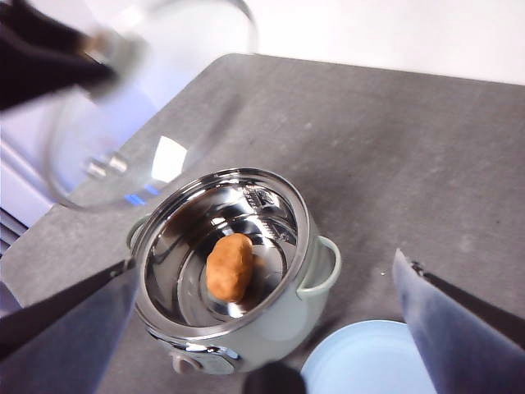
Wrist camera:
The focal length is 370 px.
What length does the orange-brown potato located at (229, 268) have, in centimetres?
8.9 centimetres
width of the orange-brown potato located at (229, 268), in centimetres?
6.1 centimetres
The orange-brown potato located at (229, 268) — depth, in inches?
18.1 inches
